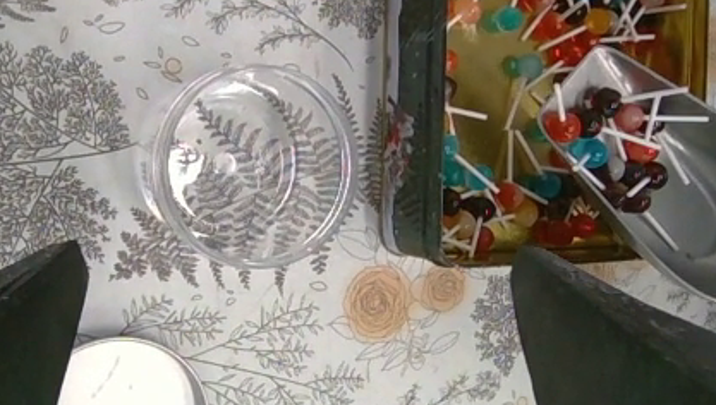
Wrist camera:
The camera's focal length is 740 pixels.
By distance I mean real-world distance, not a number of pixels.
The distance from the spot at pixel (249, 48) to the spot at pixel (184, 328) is 14 cm.
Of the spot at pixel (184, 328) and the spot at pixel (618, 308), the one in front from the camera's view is the spot at pixel (618, 308).
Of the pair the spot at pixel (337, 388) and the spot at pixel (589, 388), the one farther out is the spot at pixel (337, 388).
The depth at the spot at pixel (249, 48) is 35 cm.
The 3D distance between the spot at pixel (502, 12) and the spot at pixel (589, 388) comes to 33 cm.
